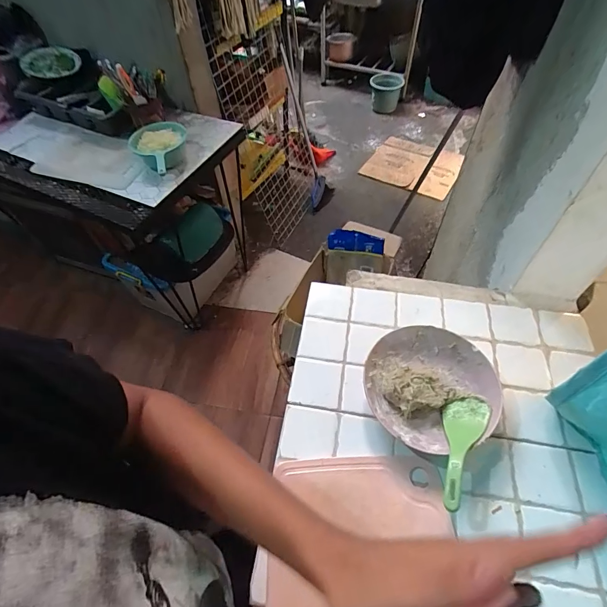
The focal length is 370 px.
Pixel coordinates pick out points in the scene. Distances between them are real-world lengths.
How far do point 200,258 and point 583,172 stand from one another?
1.28 m

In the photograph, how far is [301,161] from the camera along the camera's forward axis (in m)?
2.30

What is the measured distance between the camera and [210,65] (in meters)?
1.34

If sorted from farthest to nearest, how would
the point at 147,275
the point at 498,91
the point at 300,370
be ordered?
the point at 147,275 > the point at 498,91 > the point at 300,370

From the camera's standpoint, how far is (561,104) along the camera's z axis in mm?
592

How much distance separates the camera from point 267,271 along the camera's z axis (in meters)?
2.00

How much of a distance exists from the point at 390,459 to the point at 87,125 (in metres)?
1.50

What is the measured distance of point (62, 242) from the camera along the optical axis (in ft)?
5.69

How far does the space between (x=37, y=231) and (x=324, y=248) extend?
1443mm

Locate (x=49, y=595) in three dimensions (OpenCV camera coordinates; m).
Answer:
(-0.129, 0.149, 0.186)

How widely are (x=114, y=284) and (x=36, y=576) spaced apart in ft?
6.52

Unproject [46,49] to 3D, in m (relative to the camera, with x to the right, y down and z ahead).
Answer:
(-0.927, -0.917, 1.318)

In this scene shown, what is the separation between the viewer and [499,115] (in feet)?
3.02

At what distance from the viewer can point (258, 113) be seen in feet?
5.78

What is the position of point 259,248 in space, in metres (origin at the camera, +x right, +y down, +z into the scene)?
(-0.262, -0.323, 2.163)

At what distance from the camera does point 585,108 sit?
525 mm

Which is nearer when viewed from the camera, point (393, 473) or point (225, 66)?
point (393, 473)

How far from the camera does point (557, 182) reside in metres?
0.58

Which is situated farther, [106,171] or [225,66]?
[225,66]

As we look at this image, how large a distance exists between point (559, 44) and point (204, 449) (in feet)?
2.74

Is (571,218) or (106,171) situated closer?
(571,218)

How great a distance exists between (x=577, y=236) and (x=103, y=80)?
52.25 inches

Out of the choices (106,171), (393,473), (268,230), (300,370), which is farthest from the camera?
(268,230)
